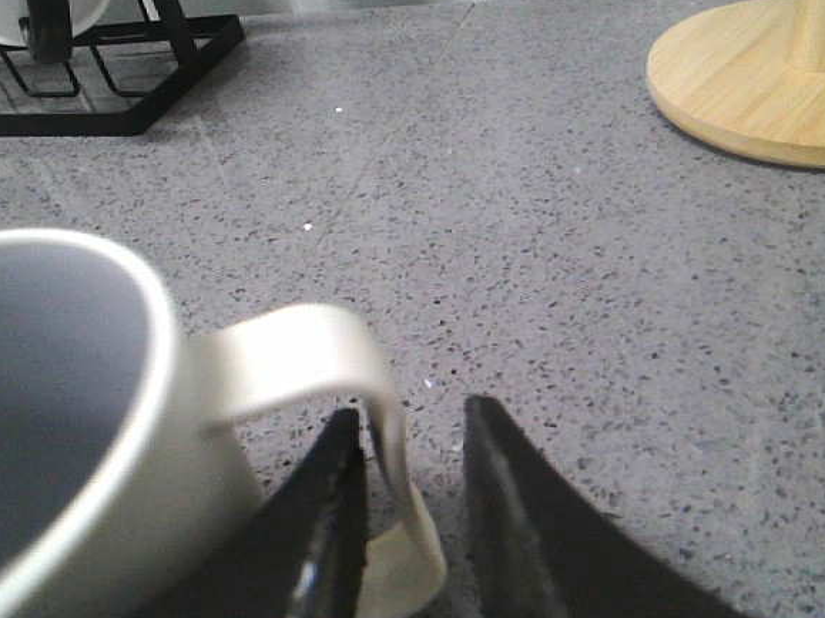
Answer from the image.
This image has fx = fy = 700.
- gripper approach distance the light wooden stand at x=768, y=73: 0.19 m
- the light wooden stand at x=768, y=73 left or right of hand: right
